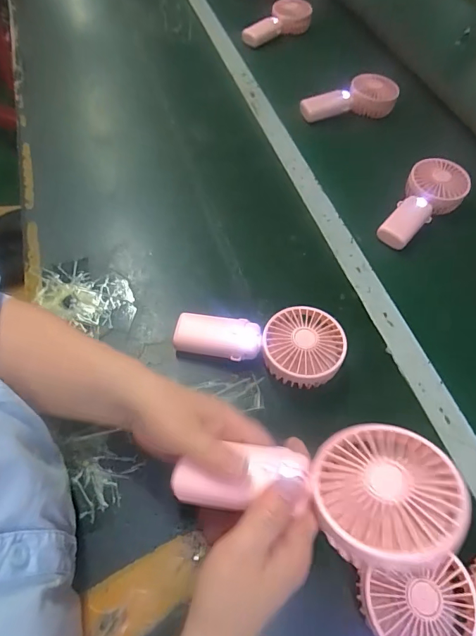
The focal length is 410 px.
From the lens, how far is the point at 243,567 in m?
0.240

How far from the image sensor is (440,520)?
0.226m

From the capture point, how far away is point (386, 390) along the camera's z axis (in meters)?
0.448

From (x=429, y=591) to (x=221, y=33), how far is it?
99.4 centimetres

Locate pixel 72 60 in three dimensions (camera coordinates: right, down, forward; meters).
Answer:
(-0.472, -0.731, 1.171)

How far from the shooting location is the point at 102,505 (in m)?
0.373

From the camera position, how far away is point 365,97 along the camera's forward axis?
72.5cm

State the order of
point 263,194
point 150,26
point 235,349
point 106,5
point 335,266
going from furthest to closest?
point 106,5 → point 150,26 → point 263,194 → point 335,266 → point 235,349

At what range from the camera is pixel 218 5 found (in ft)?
3.486

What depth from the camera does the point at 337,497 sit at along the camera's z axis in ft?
0.808

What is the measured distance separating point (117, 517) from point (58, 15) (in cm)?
133.7

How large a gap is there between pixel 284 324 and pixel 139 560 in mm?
260

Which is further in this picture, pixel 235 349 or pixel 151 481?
pixel 235 349

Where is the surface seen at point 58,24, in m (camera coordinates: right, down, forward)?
(-0.501, -0.820, 1.152)

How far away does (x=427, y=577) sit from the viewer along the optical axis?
1.044 ft

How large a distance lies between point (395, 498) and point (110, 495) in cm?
25.9

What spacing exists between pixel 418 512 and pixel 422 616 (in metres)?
0.145

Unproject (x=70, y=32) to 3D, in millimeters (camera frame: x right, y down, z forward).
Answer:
(-469, -797, 1151)

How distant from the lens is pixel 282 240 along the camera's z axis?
570mm

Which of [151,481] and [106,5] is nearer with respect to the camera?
[151,481]

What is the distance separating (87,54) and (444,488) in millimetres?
1355

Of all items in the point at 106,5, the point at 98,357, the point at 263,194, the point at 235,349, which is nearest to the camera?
the point at 98,357

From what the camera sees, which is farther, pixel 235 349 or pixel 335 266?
pixel 335 266
